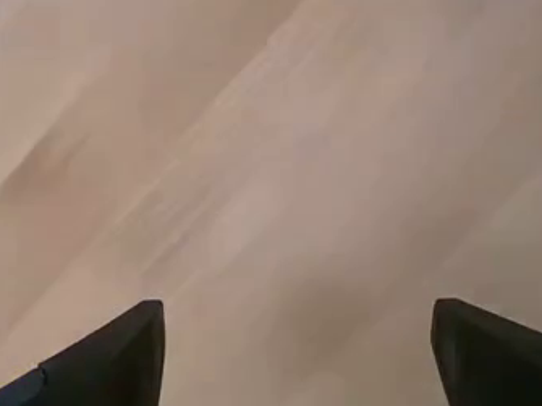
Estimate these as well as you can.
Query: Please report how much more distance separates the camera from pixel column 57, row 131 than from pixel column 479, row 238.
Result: 46 mm
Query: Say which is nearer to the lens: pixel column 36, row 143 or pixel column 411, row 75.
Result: Pixel column 411, row 75
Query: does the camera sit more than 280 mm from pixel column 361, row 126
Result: No
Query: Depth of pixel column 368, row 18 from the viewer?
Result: 182 mm
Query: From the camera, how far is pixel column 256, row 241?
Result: 185 mm
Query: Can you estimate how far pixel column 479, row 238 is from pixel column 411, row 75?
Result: 57 mm
